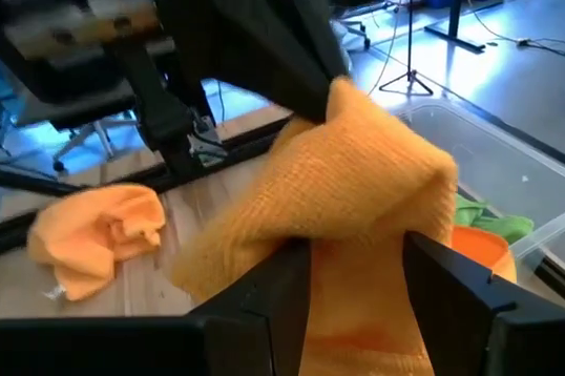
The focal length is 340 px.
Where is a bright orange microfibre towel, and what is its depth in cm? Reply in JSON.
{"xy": [93, 230], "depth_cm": 53.5}
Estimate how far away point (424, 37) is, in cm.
341.7
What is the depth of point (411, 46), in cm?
321.9
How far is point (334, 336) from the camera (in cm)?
12.5
